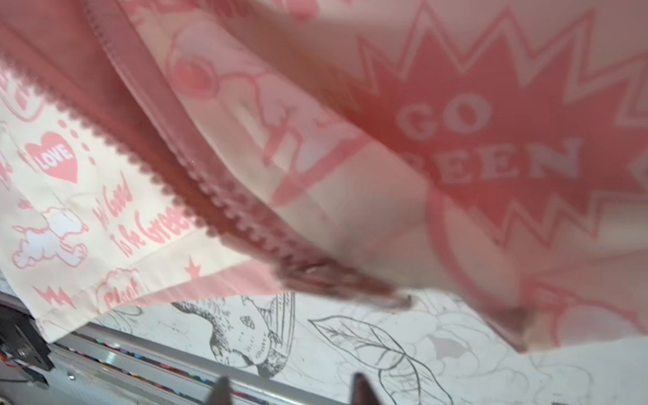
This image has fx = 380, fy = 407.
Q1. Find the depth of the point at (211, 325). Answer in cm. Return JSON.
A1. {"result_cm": 20.5}

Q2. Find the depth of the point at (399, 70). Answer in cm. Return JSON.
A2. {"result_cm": 9.5}

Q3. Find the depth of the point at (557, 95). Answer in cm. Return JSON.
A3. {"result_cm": 8.8}

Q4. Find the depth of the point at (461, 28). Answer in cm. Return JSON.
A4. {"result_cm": 8.8}

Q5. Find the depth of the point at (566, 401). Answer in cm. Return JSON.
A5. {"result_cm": 13.8}

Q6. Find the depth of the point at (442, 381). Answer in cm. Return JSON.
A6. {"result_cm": 15.6}

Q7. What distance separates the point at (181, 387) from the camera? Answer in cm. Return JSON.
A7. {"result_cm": 26.5}

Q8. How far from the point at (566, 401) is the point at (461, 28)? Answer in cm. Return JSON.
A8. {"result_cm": 12.2}

